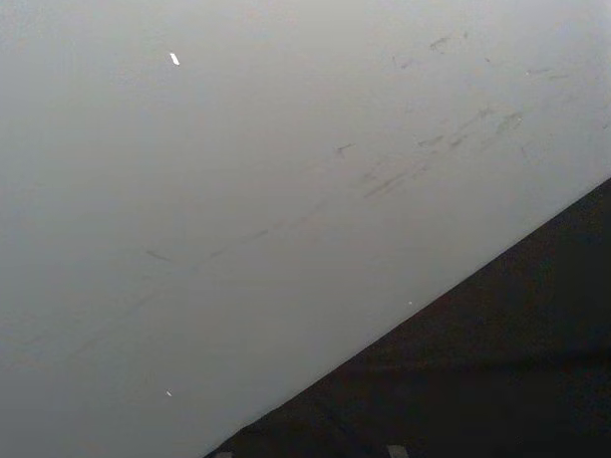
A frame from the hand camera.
Give the depth of the pale wall at (230,190) relative to the camera.
Answer:
Somewhere near 0.362 m.
What is the distance between the camera and point (3,390)?
Answer:
Somewhere near 0.317 m.
Okay, point (189,113) versus point (547,63): which one's closer to the camera?
Answer:
Point (189,113) is nearer.
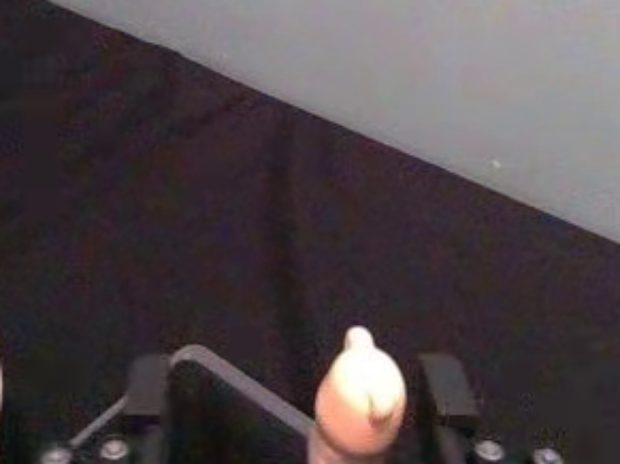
Give the depth of the spoon at (352,431) relative to the camera.
Answer:
Somewhere near 0.168 m.
What is the distance between the camera and the holder at (220,431)?
Answer:
Somewhere near 0.222 m.
Okay, point (469,113) versus point (205,290): which one's closer to the camera?
Answer:
Point (205,290) is nearer.
